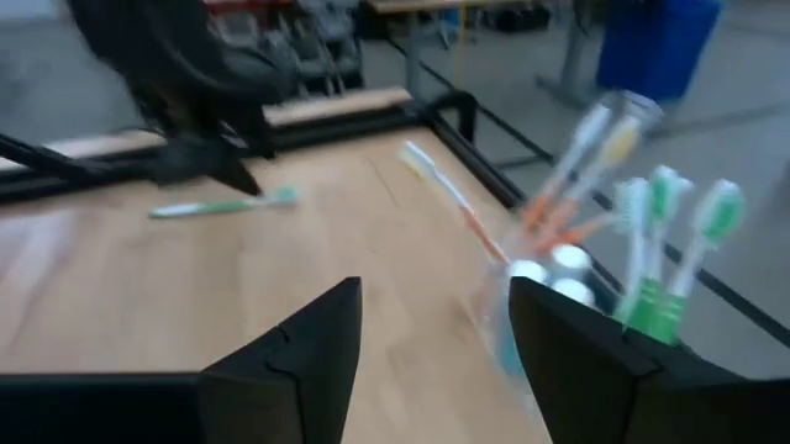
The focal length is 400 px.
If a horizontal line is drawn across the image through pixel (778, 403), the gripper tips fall above it.
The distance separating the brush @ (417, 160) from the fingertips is 19.9 cm.
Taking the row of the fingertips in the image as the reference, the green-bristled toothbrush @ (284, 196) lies above it.
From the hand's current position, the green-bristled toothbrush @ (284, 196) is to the left.
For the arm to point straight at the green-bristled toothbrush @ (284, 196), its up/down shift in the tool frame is 9.0 cm down.
